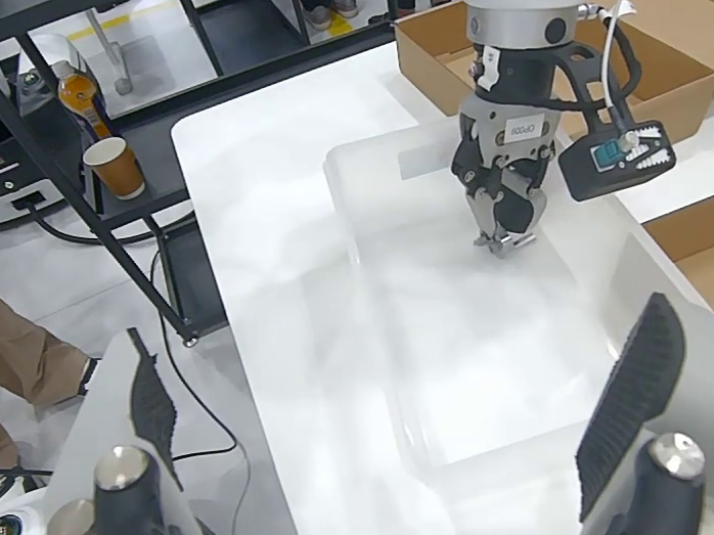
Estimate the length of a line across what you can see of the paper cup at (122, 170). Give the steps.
True size ~ 11.3 cm
Edges: (97, 143), (142, 191)
Size in the image = sqrt((142 - 97)**2 + (191 - 143)**2) = 66 px
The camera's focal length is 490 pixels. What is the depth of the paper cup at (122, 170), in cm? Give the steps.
Depth = focal length * true size / size in the image = 490 * 11.3 / 66 = 83.9 cm
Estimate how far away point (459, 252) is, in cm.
44.9
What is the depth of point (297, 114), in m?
0.641
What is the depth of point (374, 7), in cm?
221.8
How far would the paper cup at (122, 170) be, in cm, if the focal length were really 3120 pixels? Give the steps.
Depth = focal length * true size / size in the image = 3120 * 11.3 / 66 = 534.2 cm
